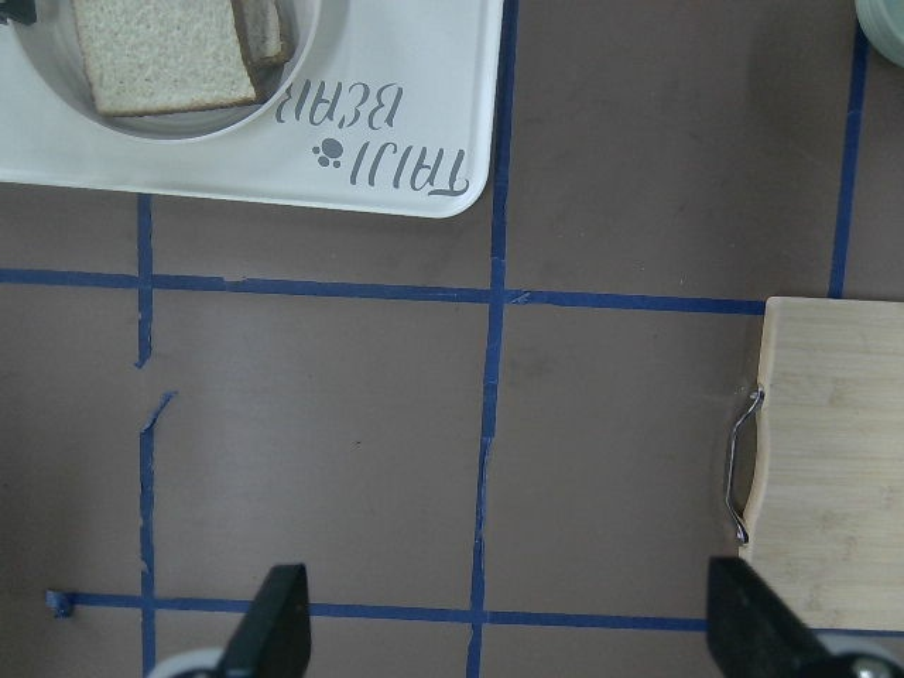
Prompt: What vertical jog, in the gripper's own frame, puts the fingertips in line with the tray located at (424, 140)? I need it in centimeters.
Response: up by 15.9 cm

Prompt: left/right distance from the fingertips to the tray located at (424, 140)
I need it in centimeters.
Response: left by 3.3 cm

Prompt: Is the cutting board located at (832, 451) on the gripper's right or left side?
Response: right

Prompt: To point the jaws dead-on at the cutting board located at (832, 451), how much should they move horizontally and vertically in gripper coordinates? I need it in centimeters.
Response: right by 25.0 cm, then down by 5.3 cm

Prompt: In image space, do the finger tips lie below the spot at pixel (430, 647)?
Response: no

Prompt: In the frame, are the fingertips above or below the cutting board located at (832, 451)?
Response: below

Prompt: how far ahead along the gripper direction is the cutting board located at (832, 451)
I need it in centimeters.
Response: about 29.3 cm

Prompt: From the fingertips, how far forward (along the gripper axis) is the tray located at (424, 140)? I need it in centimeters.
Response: about 30.0 cm

